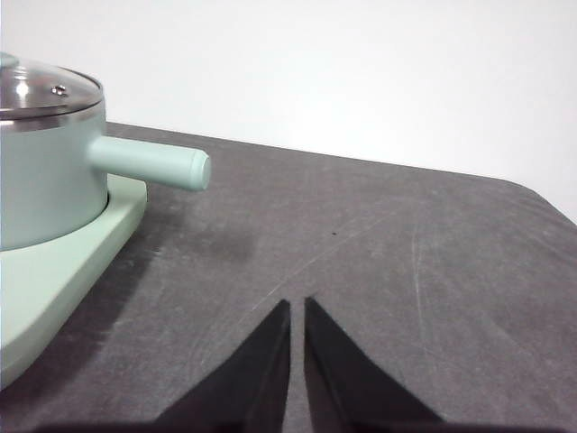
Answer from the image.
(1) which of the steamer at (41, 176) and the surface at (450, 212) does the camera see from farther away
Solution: I think the surface at (450, 212).
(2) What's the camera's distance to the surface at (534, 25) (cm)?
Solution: About 64.3 centimeters from the camera.
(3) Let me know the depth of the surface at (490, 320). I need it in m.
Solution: I'd estimate 0.375 meters.
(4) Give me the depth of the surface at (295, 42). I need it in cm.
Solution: 66.6 centimeters or so.
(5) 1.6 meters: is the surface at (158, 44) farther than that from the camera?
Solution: Nope
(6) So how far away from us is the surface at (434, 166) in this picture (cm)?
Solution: It's about 75.1 centimeters away.
